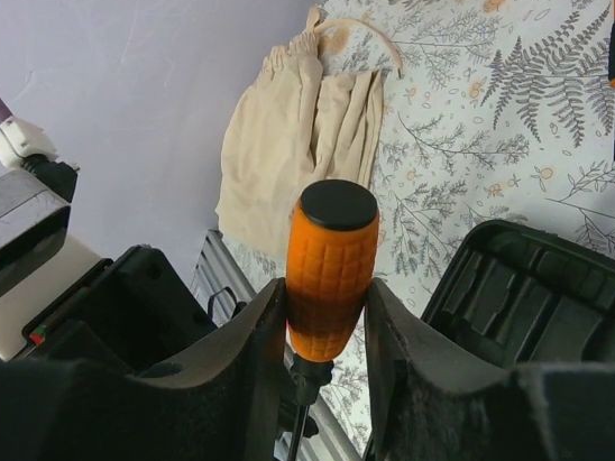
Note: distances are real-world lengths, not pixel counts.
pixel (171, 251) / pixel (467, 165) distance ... 22.8 inches
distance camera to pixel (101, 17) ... 23.3 inches
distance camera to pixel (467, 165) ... 14.5 inches
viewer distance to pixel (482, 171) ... 14.0 inches
